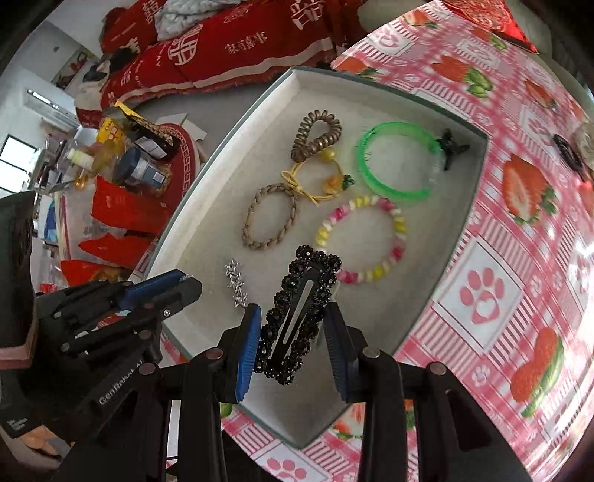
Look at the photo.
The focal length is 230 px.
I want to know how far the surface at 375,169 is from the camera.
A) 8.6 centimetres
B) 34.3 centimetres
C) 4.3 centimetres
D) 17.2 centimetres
D
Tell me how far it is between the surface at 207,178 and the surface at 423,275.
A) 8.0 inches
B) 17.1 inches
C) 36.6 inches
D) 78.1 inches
A
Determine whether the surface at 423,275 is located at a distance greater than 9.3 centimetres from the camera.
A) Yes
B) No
A
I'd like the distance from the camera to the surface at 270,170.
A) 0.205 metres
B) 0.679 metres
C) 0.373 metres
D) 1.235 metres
A
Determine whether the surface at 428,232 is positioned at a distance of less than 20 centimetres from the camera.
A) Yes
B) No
A
